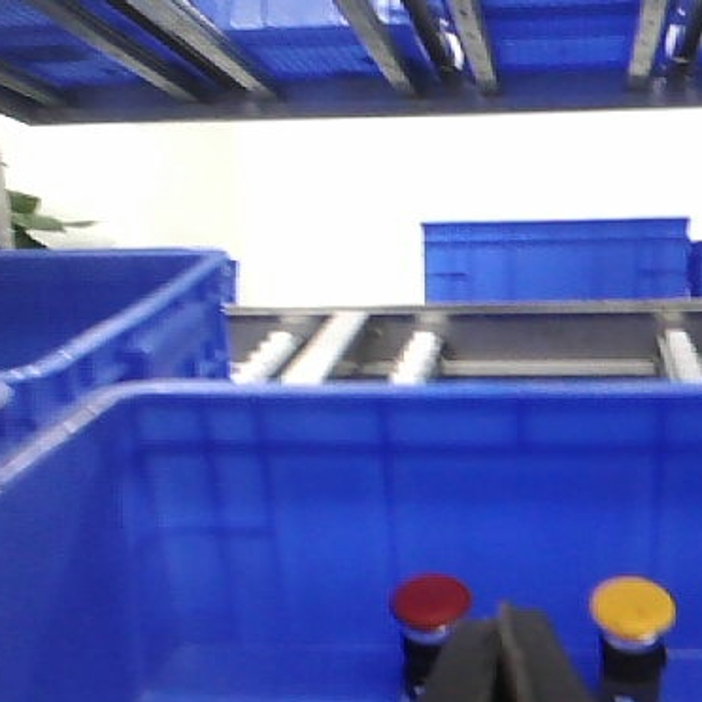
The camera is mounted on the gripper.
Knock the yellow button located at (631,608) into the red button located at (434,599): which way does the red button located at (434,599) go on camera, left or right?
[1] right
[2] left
[2]
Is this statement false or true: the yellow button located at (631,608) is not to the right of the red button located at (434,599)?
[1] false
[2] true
[1]
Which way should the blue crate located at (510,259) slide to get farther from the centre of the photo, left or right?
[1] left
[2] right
[2]
